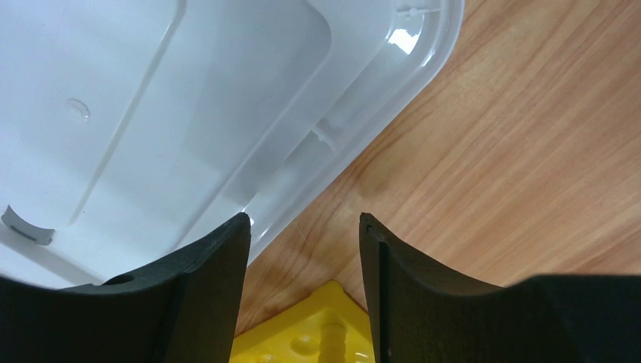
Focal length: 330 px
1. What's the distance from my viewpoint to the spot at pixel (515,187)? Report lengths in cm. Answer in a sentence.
The picture puts the spot at pixel (515,187) at a depth of 15 cm.
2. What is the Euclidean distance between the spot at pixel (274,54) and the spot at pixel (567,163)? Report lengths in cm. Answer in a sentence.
The direct distance between the spot at pixel (274,54) and the spot at pixel (567,163) works out to 14 cm.
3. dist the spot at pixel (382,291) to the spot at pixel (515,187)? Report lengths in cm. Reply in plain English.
Straight-line distance, the spot at pixel (382,291) to the spot at pixel (515,187): 10 cm.
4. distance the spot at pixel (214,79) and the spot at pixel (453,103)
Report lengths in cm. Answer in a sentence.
distance from the spot at pixel (214,79) to the spot at pixel (453,103) is roughly 10 cm
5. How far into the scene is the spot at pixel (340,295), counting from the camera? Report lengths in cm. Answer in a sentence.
The spot at pixel (340,295) lies at roughly 19 cm from the camera.
